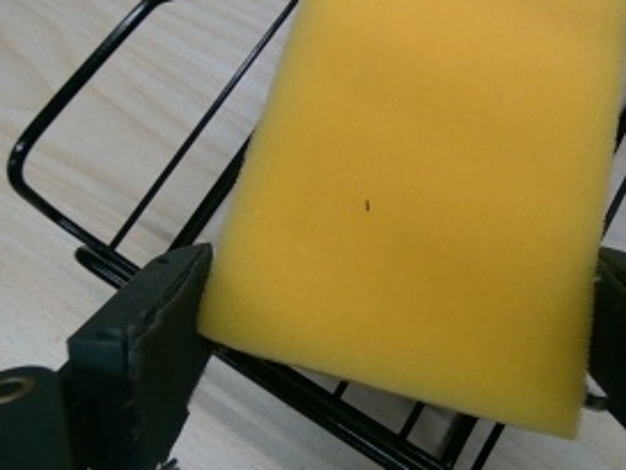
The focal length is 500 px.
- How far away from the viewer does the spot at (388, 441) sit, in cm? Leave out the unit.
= 10.5
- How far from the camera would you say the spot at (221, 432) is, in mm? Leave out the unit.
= 149
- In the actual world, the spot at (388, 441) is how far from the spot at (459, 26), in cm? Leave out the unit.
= 8.6
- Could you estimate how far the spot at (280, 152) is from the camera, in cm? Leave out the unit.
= 9.4
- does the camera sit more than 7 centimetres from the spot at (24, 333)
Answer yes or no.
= Yes
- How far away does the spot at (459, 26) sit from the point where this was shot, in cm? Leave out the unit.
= 9.5
